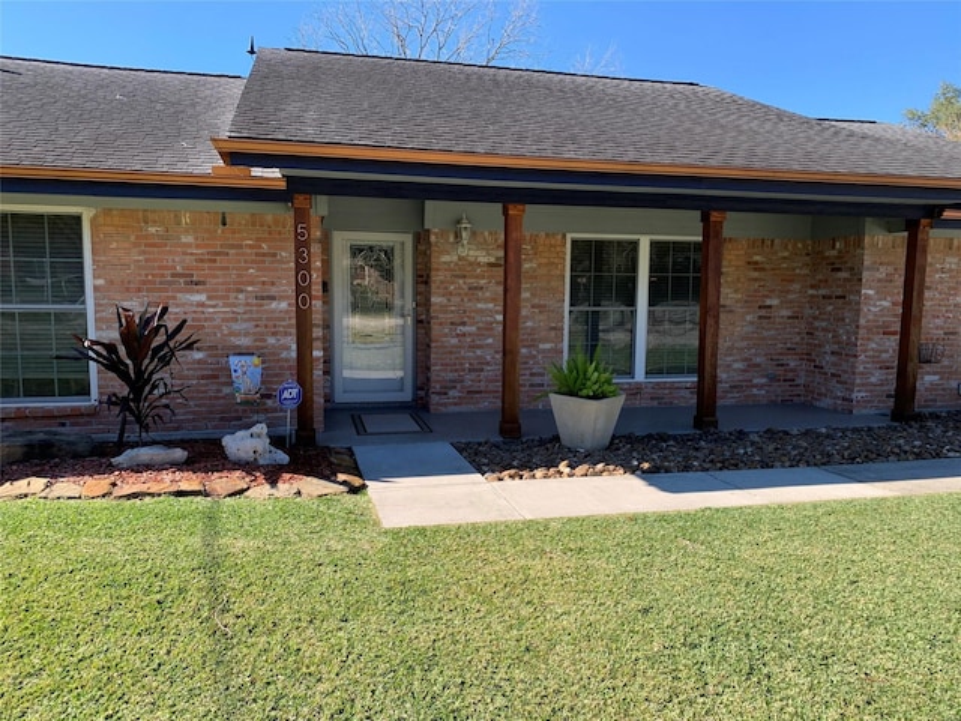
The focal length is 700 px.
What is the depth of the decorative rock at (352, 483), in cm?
554.5
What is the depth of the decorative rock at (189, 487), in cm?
520.3
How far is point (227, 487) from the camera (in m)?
5.266
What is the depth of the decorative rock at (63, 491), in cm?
509.8
